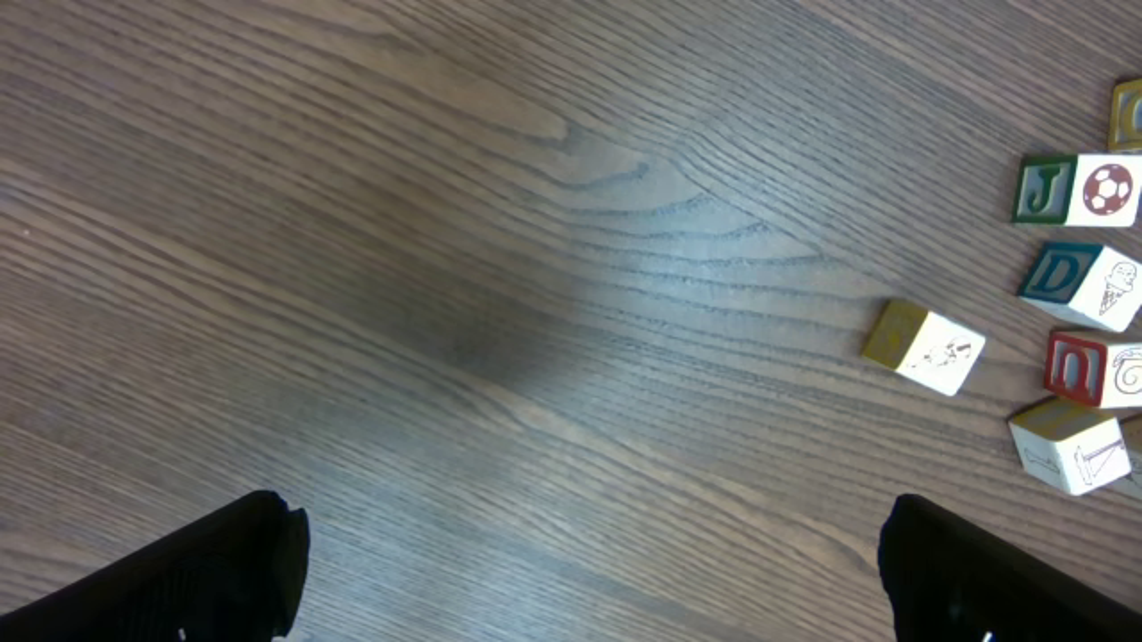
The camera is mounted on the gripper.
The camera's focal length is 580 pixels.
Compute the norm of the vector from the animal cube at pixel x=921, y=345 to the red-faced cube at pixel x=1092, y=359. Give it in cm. approx. 9.0 centimetres
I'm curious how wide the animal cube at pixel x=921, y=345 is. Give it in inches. approx. 1.1 inches
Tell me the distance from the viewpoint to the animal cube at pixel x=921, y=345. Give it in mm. approx. 250 millimetres
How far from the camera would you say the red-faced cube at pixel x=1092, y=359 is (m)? approx. 0.265 metres
